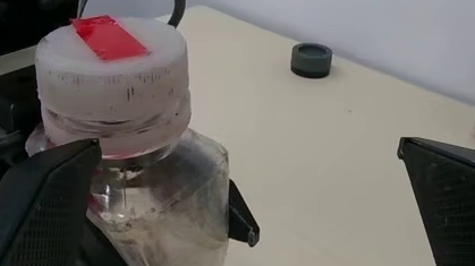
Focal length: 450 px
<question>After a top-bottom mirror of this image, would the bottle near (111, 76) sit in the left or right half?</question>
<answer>left</answer>
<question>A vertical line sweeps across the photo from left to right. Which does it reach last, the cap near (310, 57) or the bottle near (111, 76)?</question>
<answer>the cap</answer>
